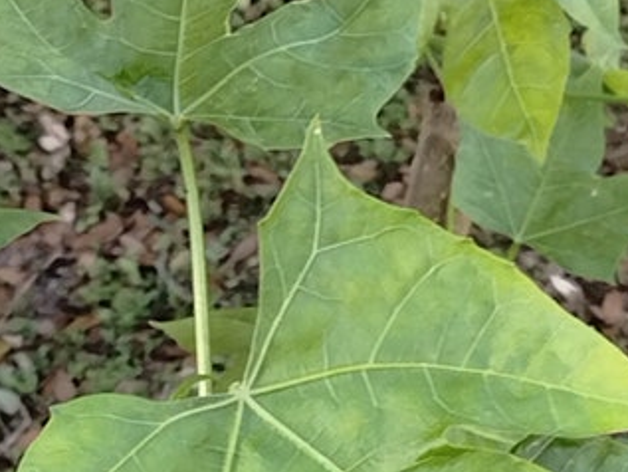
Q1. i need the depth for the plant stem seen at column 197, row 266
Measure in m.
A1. Approximately 0.803 m

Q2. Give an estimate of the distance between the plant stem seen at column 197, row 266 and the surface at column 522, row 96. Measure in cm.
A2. Approximately 14.6 cm

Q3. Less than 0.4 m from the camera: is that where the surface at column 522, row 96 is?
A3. No

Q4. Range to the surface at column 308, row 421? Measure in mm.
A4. Approximately 718 mm

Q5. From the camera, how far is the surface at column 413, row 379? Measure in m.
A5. Approximately 0.706 m

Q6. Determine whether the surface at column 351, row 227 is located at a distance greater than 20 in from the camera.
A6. Yes

